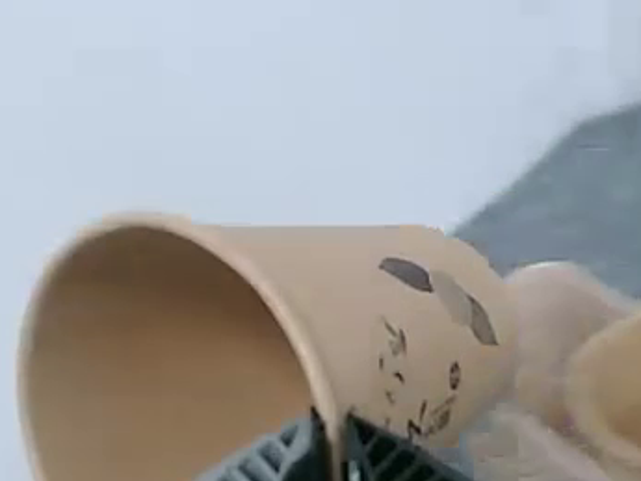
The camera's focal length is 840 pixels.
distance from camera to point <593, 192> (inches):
24.7
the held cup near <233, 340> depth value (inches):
7.2
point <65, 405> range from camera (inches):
6.6
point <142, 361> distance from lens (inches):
7.0
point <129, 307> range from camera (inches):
6.8
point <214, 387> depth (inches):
7.2
